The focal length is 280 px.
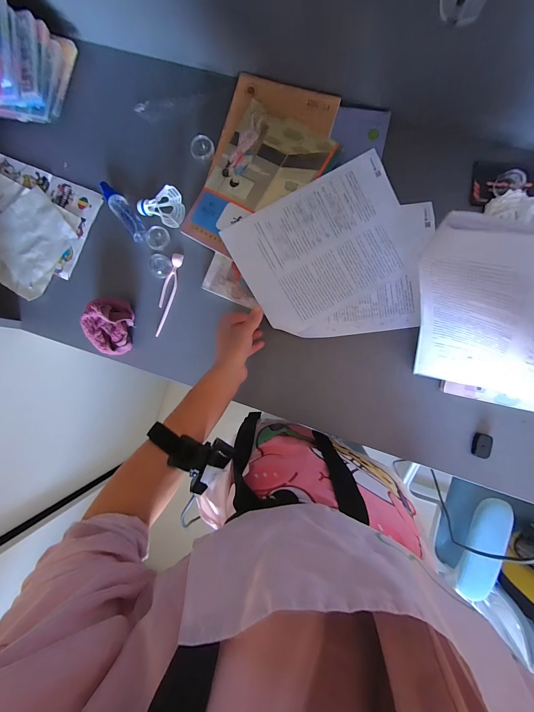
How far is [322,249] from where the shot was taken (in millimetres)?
478

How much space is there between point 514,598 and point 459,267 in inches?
32.65

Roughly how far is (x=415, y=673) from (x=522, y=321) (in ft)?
1.005

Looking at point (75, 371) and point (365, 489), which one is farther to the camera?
point (75, 371)

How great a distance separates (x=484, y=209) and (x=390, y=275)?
0.634ft

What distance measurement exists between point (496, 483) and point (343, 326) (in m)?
0.375

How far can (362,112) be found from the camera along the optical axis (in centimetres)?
49.2

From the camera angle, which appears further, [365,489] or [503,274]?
[365,489]

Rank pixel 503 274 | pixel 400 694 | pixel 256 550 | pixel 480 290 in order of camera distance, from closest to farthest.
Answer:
1. pixel 400 694
2. pixel 256 550
3. pixel 503 274
4. pixel 480 290

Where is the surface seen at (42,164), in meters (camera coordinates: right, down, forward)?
(-0.453, -0.387, 0.566)

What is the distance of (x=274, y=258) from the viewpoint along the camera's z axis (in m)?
0.473

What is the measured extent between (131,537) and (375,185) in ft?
1.991

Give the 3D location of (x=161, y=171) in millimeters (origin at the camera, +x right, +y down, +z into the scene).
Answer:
(-201, -352, 534)

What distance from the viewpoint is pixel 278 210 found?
47.4 centimetres

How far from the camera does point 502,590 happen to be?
668mm

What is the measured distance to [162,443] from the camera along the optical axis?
1.061ft

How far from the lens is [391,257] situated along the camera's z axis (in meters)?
0.490

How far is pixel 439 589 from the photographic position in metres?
0.230

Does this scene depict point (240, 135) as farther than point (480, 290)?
Yes

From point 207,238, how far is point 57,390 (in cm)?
53.7

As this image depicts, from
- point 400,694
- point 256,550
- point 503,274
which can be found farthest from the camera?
point 503,274

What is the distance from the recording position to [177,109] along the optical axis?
528 millimetres

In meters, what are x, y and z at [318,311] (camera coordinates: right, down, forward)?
(0.087, -0.076, 0.474)
